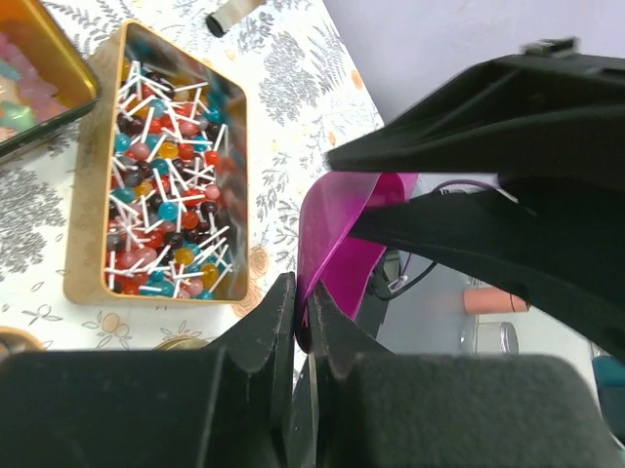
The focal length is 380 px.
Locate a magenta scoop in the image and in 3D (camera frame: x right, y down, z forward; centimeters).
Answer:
[338, 228], at (1.2, -0.3, 13.8)

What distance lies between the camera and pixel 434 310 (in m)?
0.756

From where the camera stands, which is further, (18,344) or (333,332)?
(18,344)

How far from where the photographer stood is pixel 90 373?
3.2cm

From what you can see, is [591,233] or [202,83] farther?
[202,83]

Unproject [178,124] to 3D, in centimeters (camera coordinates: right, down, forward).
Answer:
(-10.5, -9.4, 31.6)

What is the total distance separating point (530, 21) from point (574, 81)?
0.606 meters

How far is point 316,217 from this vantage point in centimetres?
15.6

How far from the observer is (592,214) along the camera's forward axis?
0.128 metres

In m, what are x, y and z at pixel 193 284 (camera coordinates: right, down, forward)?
(-0.086, 0.036, 0.298)

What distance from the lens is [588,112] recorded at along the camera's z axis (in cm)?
9.9

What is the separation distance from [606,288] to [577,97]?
5.9 cm

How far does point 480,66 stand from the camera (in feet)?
0.507

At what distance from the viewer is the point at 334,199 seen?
0.524ft

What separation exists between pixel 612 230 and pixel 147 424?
0.149m

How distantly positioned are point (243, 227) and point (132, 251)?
86 mm

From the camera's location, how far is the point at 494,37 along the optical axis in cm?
61.0
